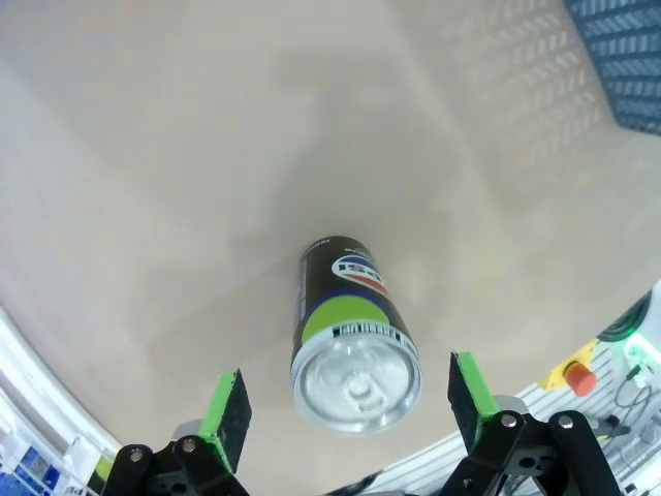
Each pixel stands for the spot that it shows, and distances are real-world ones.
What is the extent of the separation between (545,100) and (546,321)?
0.641 ft

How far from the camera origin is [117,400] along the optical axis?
0.304 metres

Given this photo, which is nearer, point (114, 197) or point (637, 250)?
point (114, 197)

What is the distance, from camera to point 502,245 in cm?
27.7

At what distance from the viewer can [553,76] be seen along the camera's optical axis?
23.1 centimetres

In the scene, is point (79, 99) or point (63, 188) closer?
point (79, 99)

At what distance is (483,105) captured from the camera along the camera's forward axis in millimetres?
237

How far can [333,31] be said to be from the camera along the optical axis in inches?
8.40

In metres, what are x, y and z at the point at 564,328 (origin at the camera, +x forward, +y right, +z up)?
(0.313, 0.219, -0.059)

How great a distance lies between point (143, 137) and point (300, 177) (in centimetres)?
11.7

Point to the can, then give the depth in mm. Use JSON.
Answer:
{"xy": [351, 333], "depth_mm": 139}

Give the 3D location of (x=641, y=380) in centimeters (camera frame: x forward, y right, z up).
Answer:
(51.0, 56.9, -21.3)

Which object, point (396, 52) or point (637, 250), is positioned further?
point (637, 250)

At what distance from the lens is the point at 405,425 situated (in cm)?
33.5

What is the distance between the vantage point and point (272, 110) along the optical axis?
9.05 inches

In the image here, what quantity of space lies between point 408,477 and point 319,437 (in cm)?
33.2

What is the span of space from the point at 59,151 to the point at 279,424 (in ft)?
0.991

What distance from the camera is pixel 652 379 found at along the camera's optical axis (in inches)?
19.19
